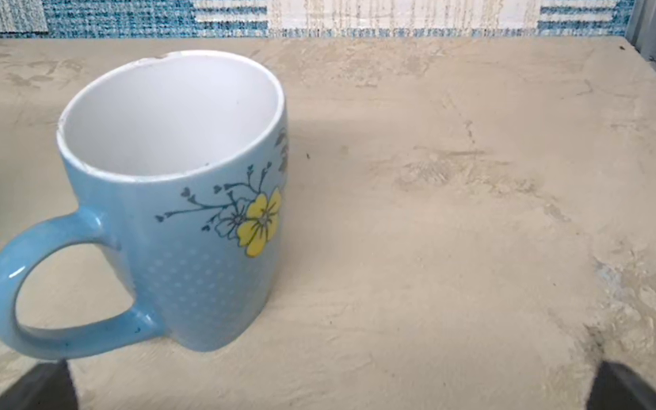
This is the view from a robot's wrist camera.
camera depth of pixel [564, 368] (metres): 0.249
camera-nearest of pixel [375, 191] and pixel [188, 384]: pixel [188, 384]
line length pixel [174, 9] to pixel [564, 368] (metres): 0.418
